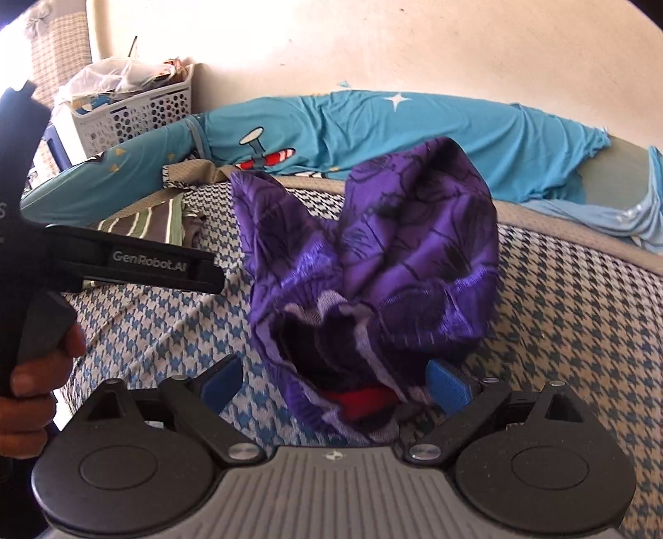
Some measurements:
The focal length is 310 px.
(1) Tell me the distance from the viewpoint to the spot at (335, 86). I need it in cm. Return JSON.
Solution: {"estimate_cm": 55.0}
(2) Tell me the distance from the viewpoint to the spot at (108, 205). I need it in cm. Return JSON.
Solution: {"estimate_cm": 50.7}
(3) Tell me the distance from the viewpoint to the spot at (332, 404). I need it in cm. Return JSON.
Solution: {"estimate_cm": 15.7}
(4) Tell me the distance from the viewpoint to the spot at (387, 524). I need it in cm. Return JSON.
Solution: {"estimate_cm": 3.8}
